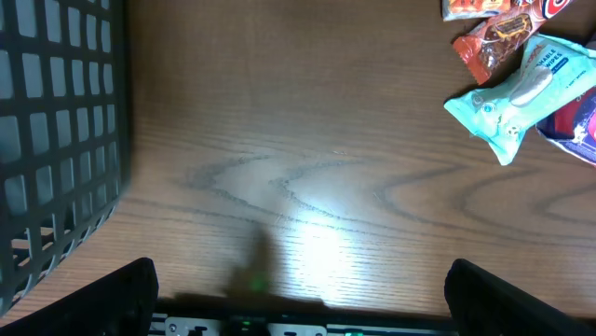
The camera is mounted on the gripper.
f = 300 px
Prompt: Find the real distance, not the image one, between point (x=413, y=218) and point (x=460, y=127).
Response: around 11.6 cm

Prompt: Find the real distance, not the image one, between point (x=571, y=26) and point (x=168, y=47).
Response: around 41.3 cm

Prompt: Find the real distance, not the image one, between point (x=71, y=109) and point (x=114, y=281).
Response: around 21.5 cm

Prompt: What's the distance to point (x=571, y=26) from the camera position?
Response: around 30.1 cm

Prompt: Check whether point (x=101, y=140) lies at a greater depth than point (x=413, y=218).
Response: nope

Prompt: What's the distance from my viewpoint to point (x=114, y=281)?
Response: around 7.6 cm

Prompt: Looking at this photo, what's the depth of point (x=460, y=127)?
Response: around 33.0 cm

Prompt: the depth at point (x=71, y=109)?
Response: around 23.1 cm

